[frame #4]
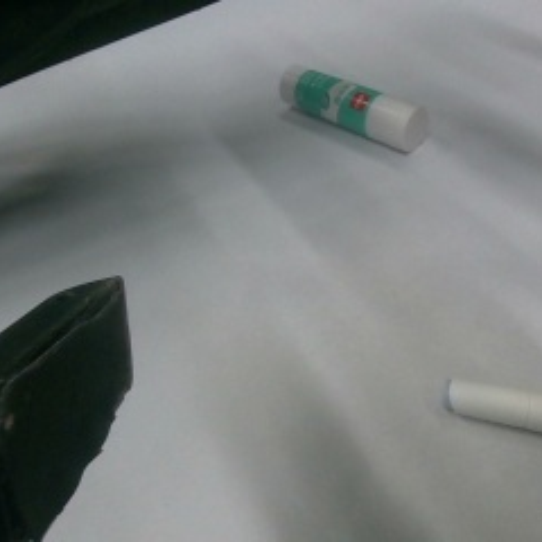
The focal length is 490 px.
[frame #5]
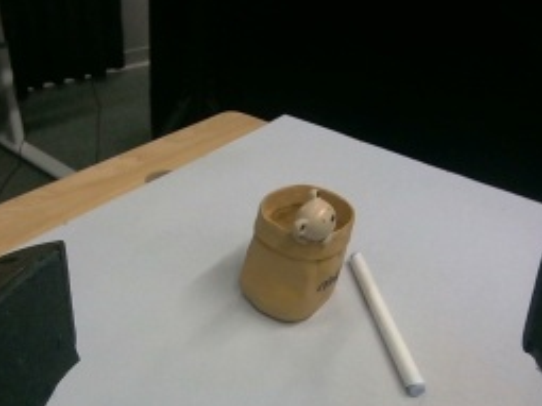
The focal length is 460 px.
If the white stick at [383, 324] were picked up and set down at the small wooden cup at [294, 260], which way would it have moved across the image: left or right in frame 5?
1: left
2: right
1: left
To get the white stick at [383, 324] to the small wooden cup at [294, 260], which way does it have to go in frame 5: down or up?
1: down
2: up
2: up
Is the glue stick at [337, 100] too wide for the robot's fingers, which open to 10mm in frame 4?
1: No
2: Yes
2: Yes
